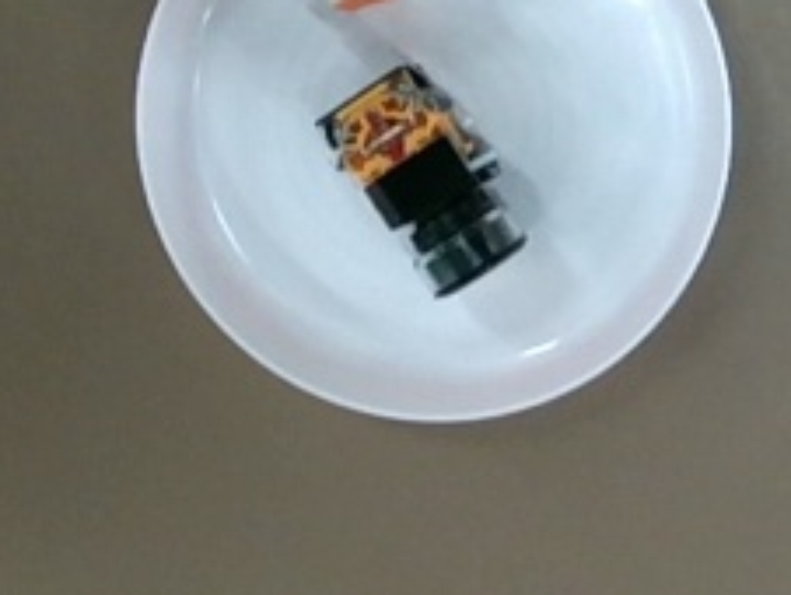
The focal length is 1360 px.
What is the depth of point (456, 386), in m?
0.433
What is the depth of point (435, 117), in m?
0.402
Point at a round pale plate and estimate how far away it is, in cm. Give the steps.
Location: (575, 40)
Edge pixels: (138, 120), (729, 120)
Span in pixels = 729 - 138 = 591 px
Physical span: about 18.3 cm
Depth = focal length * physical span / span in pixels = 1360 * 18.3 / 591 = 42.1 cm
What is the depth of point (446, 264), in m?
0.410
